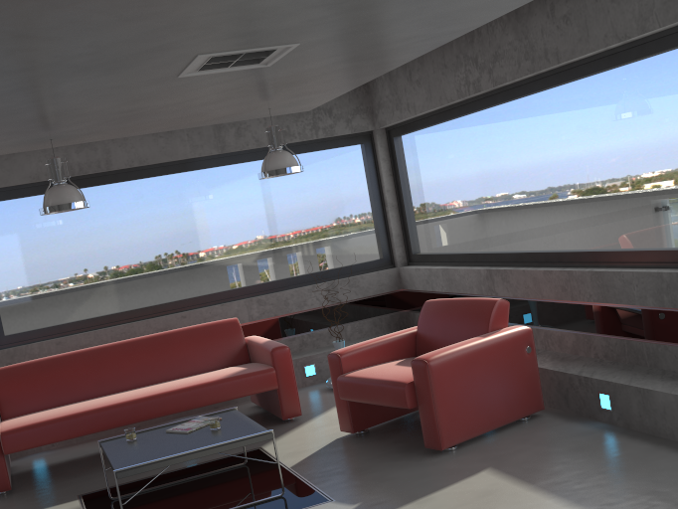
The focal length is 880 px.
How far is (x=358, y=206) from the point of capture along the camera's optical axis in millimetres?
9593

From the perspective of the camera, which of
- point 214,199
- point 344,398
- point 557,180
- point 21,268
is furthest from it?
point 214,199

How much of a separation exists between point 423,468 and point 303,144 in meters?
4.55

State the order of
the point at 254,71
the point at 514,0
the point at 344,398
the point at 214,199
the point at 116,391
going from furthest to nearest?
the point at 214,199 > the point at 116,391 > the point at 344,398 > the point at 254,71 > the point at 514,0

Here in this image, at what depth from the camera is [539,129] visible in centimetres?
710

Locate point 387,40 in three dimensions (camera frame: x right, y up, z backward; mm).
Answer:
(276, 1233, -5176)

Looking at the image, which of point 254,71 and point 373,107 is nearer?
point 254,71

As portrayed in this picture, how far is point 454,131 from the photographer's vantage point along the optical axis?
27.3 feet

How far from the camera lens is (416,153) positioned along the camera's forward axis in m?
9.14

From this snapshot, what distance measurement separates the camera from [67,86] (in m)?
4.76

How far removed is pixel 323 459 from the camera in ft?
20.3

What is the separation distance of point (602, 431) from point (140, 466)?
9.77 feet

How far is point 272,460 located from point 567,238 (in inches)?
113

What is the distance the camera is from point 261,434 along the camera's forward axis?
549cm

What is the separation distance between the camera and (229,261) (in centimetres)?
907

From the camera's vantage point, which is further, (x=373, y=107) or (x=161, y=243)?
(x=373, y=107)

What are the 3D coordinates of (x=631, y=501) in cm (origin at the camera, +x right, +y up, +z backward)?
(151, -127, -454)

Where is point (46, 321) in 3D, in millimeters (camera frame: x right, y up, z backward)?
(-2836, -648, -8417)

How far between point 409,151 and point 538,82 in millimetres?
2508

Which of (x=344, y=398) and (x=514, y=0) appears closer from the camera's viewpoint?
(x=514, y=0)

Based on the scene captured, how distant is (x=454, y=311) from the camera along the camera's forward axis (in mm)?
6695

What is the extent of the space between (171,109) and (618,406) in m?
3.72

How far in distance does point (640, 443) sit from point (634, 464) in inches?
15.1
